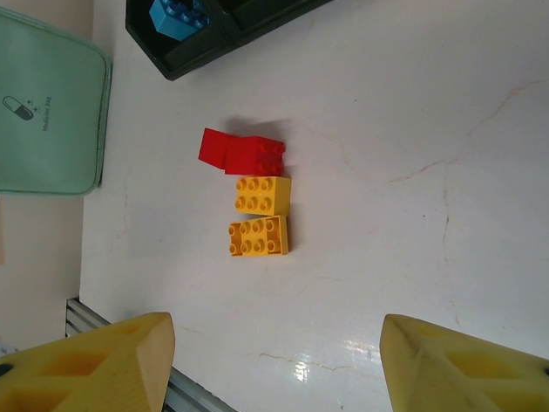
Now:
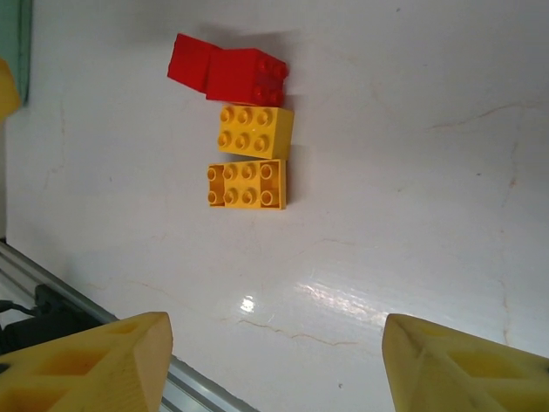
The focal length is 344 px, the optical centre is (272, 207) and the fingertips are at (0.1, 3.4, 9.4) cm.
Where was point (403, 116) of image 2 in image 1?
[367, 176]
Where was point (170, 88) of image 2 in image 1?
[201, 168]
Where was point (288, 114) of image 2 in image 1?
[285, 181]
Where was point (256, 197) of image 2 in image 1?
[264, 246]
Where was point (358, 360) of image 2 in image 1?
[354, 382]
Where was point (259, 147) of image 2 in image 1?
[264, 207]
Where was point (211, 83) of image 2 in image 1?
[228, 162]
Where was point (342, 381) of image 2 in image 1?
[343, 403]
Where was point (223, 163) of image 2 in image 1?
[240, 221]
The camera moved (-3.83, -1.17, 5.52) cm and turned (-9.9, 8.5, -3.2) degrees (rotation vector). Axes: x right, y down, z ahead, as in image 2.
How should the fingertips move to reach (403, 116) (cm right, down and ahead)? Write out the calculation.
In image 1: (367, 176)
Lens distortion: small
Corrected for the turn = (367, 176) rotated by (9.9, -8.5, 3.2) degrees = (319, 120)
Parallax in x = 319 - 403 = -84 px
Pixels from centre = 319 - 272 = 47 px
Depth = (focal length * move right - pixels from centre * move ahead) / parallax = (344 * (-3.83) - 47 * 5.52) / (-84) = (-1317.52 - 259.44) / (-84) = -1576.96 / (-84) = 18.8 cm
Right of the camera = (x - centre x) * depth / focal length = (403 - 272) * 18.8 / 344 = 7.2 cm
Down from the camera = (y - centre y) * depth / focal length = (116 - 207) * 18.8 / 344 = -5.0 cm
From the fingertips = (right, down, depth) - fingertips = (7.2, -5.0, 18.8) - (0.1, 3.4, 9.4) = (7.1, -8.4, 9.4) cm
Between the fingers? no
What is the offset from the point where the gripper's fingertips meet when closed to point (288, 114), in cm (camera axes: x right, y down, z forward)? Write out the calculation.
In image 1: (285, 181)
Lens distortion: small
Corrected for the turn = (285, 181) rotated by (9.9, -8.5, 3.2) degrees = (237, 119)
Parallax in x = 237 - 288 = -51 px
Pixels from centre = 237 - 272 = -35 px
Depth = (focal length * move right - pixels from centre * move ahead) / parallax = (344 * (-3.83) - (-35) * 5.52) / (-51) = (-1317.52 - (-193.2)) / (-51) = -1124.32 / (-51) = 22.0 cm
Right of the camera = (x - centre x) * depth / focal length = (288 - 272) * 22.0 / 344 = 1.0 cm
Down from the camera = (y - centre y) * depth / focal length = (114 - 207) * 22.0 / 344 = -5.9 cm
From the fingertips = (right, down, depth) - fingertips = (1.0, -5.9, 22.0) - (0.1, 3.4, 9.4) = (0.9, -9.3, 12.6) cm
Between the fingers? no
